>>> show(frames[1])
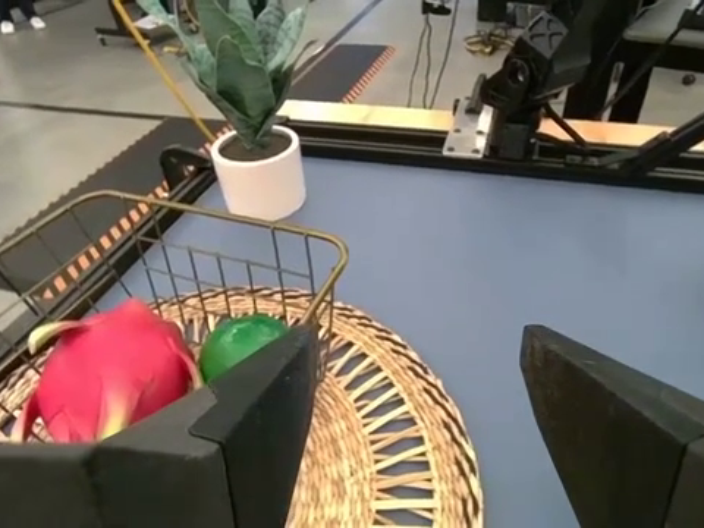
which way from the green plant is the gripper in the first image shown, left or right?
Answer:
Right
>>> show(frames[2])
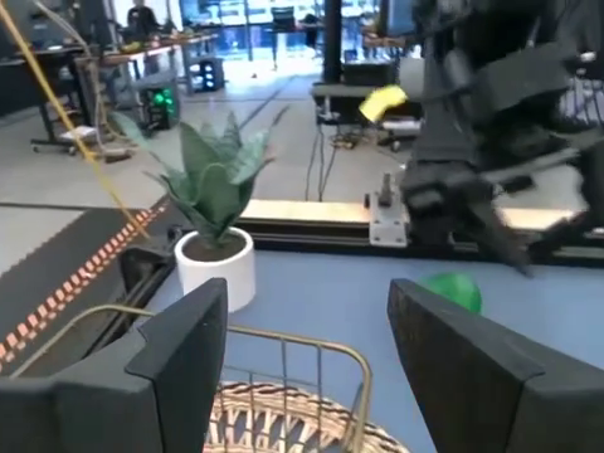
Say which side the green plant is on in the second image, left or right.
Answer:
Left
